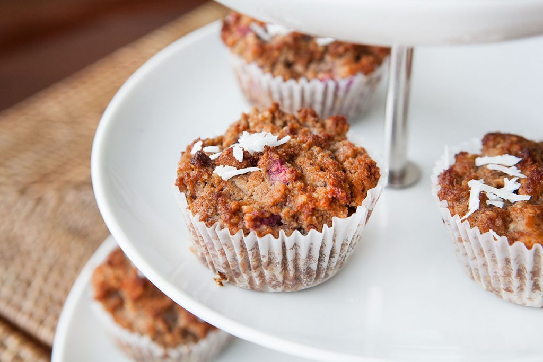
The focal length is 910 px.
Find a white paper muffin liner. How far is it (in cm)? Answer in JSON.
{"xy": [279, 252], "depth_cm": 31.0}
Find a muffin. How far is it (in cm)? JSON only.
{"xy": [278, 199], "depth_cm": 30.4}
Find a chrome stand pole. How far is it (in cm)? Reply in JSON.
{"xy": [399, 120], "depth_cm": 33.7}
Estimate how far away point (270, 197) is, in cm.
30.7
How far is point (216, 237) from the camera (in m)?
0.31
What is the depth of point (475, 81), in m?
0.40
